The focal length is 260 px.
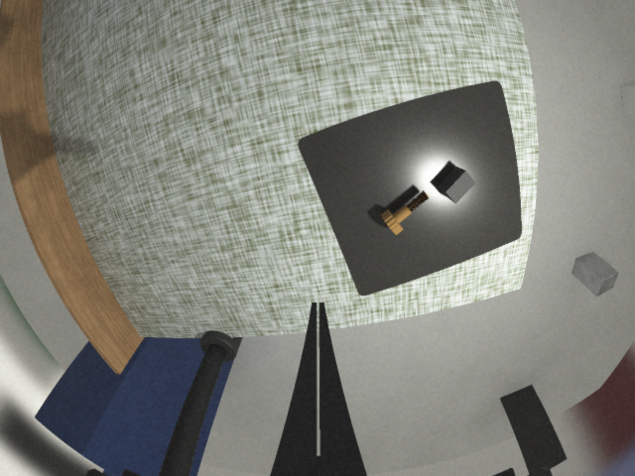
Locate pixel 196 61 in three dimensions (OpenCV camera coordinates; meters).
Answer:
(-0.181, -0.264, 0.301)

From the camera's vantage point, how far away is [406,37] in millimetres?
277

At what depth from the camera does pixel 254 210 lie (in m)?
0.402

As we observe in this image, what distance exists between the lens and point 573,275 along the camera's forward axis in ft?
3.719

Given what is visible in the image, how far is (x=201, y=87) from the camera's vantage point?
31.9 cm

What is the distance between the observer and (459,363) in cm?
150.1

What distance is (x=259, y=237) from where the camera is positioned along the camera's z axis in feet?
1.383

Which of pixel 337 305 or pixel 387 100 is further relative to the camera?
pixel 337 305

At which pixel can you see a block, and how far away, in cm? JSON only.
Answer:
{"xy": [456, 184], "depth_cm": 33.6}

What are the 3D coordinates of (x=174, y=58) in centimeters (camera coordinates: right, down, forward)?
(-22.3, -28.0, 29.5)

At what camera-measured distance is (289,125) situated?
344mm

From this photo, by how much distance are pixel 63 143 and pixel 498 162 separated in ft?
2.789

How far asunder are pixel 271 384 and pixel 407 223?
1.698 metres

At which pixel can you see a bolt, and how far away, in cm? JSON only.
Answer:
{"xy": [403, 213], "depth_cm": 36.5}

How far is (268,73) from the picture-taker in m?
0.312

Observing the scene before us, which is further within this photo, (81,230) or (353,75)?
(81,230)

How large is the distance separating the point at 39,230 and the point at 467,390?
2613 millimetres

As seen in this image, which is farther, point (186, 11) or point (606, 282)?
point (606, 282)

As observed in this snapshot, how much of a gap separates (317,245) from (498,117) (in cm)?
36.7
